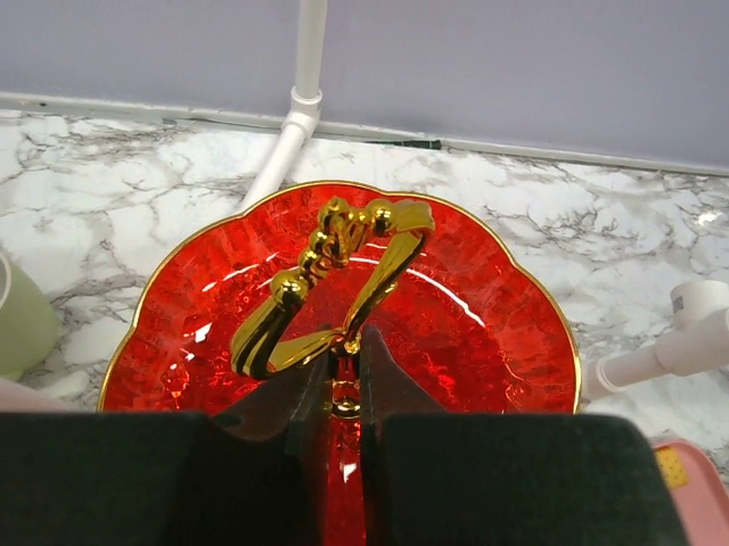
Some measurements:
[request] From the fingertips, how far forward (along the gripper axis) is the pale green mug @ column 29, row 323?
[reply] 97 mm
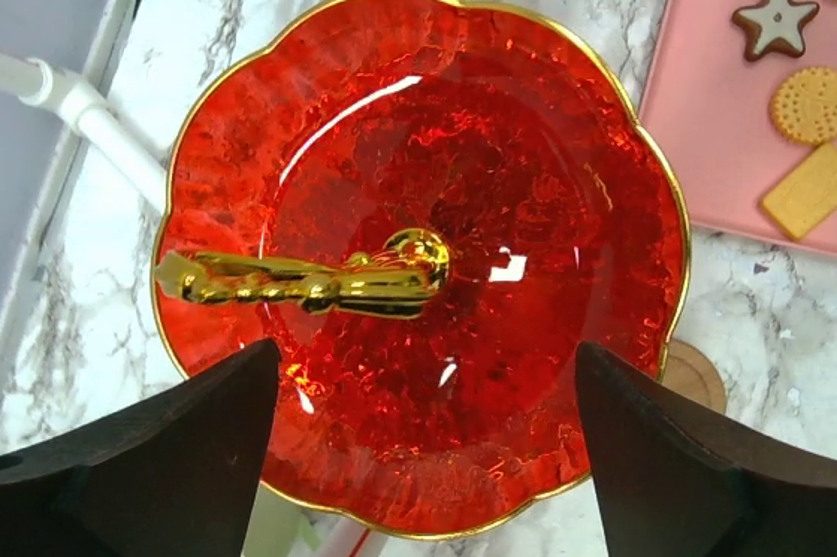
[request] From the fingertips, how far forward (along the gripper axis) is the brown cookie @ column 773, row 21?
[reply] 277 mm
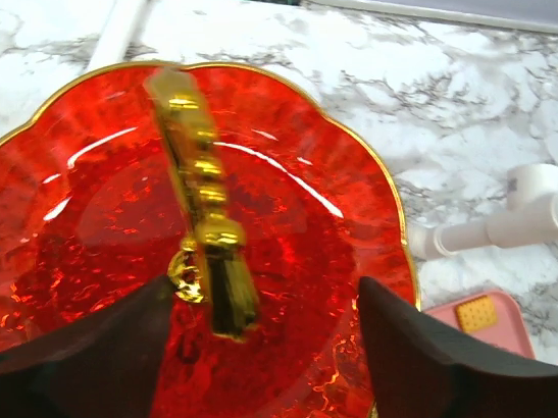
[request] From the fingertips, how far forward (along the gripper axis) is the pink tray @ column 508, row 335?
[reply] 120 mm
